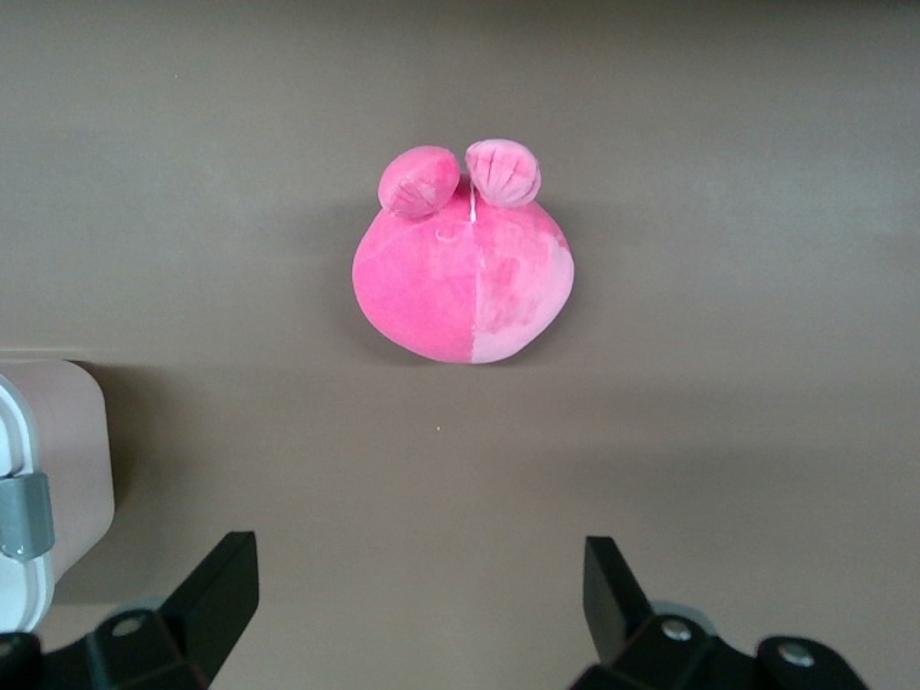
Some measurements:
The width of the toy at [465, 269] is 177 mm.
